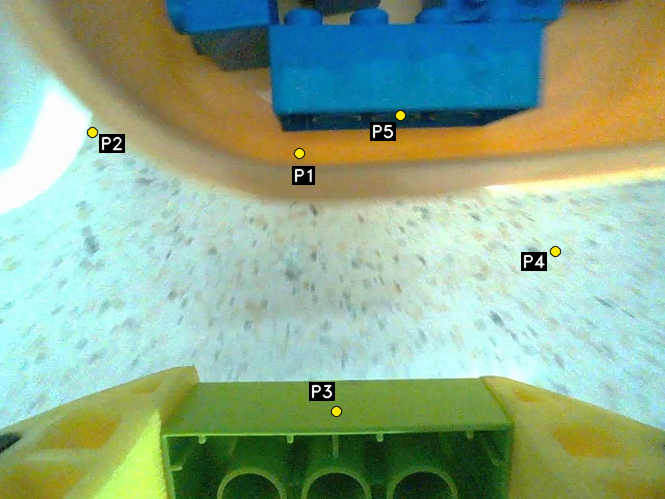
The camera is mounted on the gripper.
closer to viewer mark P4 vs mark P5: mark P5
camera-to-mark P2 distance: 0.123 meters
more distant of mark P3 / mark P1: mark P1
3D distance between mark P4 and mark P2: 0.155 meters
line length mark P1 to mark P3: 0.075 meters
